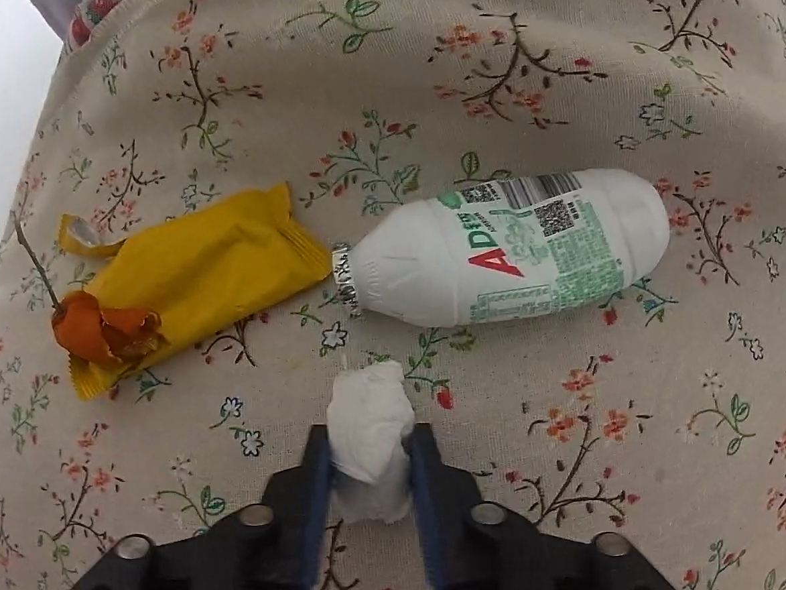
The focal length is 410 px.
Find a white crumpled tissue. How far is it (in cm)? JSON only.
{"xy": [373, 431], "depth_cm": 11.0}
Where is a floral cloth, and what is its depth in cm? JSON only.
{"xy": [705, 330], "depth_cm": 12.1}
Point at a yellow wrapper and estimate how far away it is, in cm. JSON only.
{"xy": [195, 277], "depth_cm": 14.8}
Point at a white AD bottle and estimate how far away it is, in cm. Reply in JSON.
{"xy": [510, 277], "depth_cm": 11.8}
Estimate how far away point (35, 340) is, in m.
0.173
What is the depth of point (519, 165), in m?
0.143
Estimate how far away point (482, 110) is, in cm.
12.4
